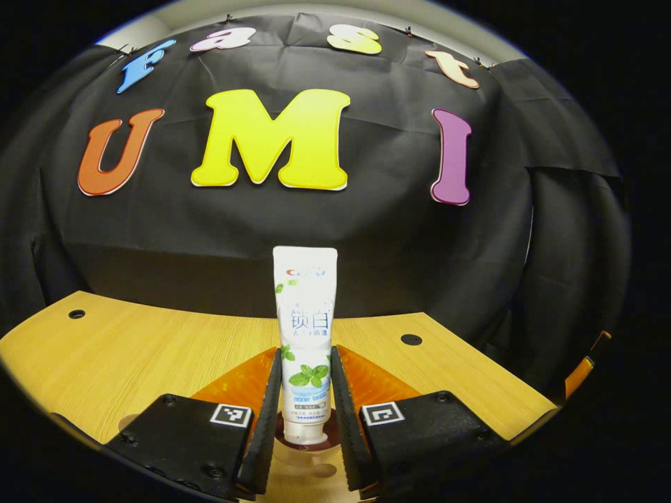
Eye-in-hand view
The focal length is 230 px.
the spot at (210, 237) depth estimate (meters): 0.422
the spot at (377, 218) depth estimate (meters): 0.492
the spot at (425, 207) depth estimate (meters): 0.515
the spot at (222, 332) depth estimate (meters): 0.398
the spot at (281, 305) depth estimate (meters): 0.111
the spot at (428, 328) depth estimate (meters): 0.499
